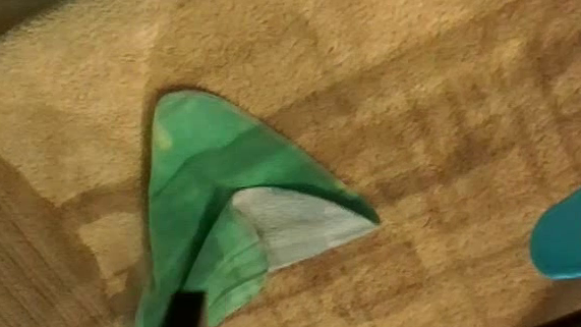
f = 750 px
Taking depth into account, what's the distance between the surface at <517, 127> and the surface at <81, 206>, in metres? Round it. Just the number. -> 0.28
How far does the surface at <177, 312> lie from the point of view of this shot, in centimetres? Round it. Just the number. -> 14
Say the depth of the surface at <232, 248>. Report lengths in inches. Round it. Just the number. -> 19
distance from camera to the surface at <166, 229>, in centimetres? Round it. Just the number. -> 48
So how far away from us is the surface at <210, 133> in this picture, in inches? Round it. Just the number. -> 18
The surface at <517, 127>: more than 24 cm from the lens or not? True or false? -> True.
